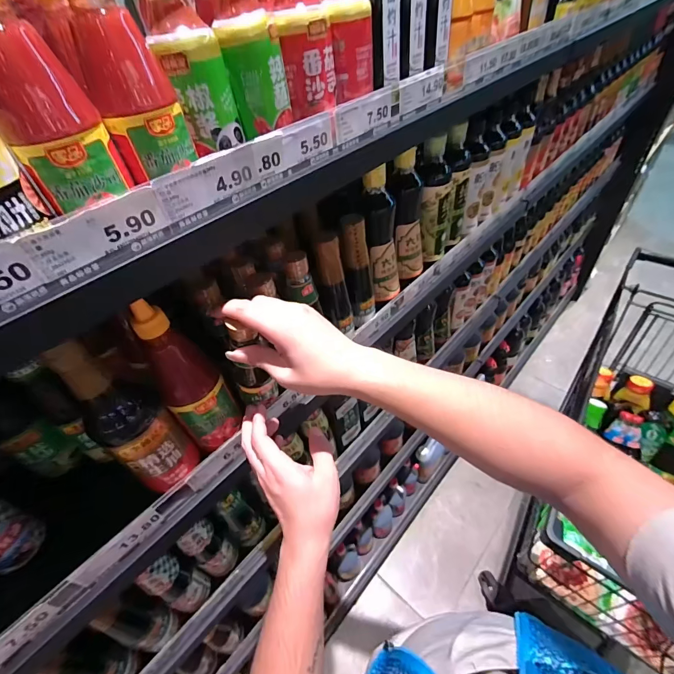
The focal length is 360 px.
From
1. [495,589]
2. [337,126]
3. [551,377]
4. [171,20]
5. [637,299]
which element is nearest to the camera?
[171,20]

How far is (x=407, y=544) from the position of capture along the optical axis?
1382mm

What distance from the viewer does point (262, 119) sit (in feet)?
1.037

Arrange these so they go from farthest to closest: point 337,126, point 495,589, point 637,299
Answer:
point 495,589 > point 637,299 > point 337,126

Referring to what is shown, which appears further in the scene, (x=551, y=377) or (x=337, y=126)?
(x=551, y=377)

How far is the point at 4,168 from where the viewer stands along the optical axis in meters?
0.207

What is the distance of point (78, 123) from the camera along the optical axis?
0.229 meters

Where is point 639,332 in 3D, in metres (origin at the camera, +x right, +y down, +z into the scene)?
(0.844, -0.013, 0.993)

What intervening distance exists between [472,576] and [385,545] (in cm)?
33.7

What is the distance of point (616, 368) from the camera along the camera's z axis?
1049 mm

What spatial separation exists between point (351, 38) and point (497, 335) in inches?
48.15

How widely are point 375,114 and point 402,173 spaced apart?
15.8 cm

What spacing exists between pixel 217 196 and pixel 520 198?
81.5 cm

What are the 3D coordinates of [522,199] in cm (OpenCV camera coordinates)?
(45.2, -33.5, 86.8)

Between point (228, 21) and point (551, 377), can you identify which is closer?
point (228, 21)

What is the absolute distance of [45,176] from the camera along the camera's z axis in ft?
0.736

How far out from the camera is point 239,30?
28.4cm

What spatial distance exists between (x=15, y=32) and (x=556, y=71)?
3.123 ft

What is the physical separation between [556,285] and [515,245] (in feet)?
3.201

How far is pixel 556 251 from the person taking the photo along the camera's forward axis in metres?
1.577

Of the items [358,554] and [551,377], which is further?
[551,377]

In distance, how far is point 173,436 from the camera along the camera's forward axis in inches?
16.34

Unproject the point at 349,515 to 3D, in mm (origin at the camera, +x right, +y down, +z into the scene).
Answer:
(35, 488, 976)
